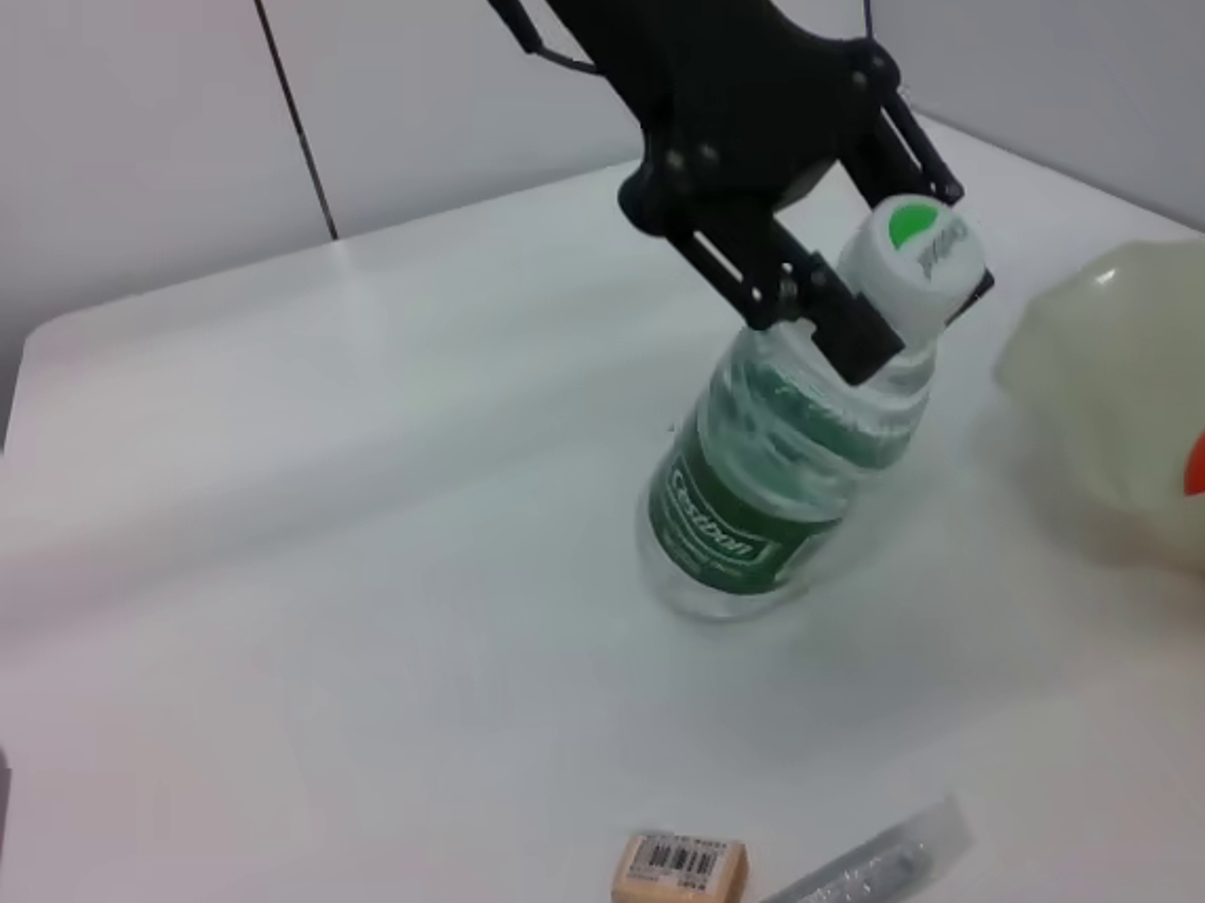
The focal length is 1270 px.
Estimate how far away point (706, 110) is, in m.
0.327
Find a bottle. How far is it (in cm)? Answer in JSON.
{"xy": [774, 455], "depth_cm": 37.6}
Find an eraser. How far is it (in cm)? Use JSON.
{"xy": [662, 870], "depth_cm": 33.8}
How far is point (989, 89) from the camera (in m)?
0.798
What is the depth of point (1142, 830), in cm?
34.0
